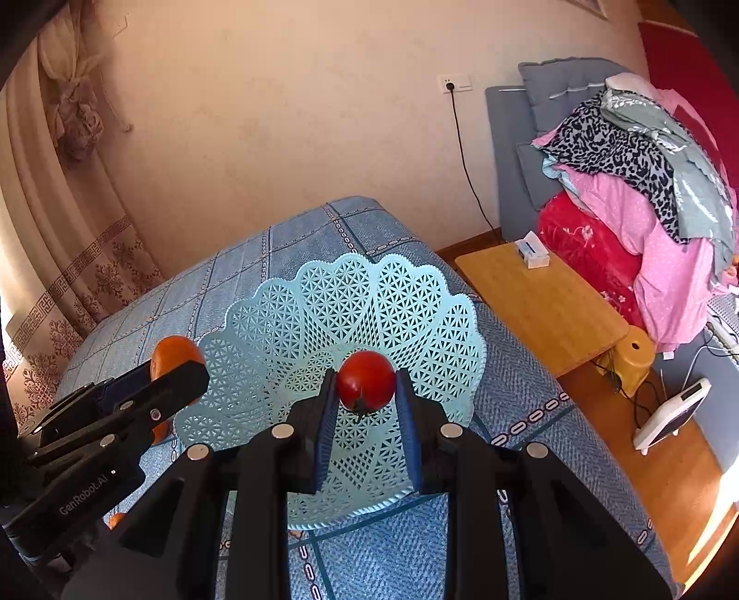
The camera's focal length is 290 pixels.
<question>Give the depth of the basket at pixel column 415, row 300 relative to the camera. [millimetres] Answer in JSON.</question>
<answer>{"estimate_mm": 222}</answer>
<question>How far is the tomato at pixel column 366, row 379 from where the picture was taken? [millimetres] Answer in JSON.</question>
<answer>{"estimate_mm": 112}</answer>
<question>How much is the distance from the basket at pixel column 415, row 300 to the point at column 152, row 308? [millimetres] Answer in JSON.</question>
<answer>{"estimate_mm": 512}</answer>
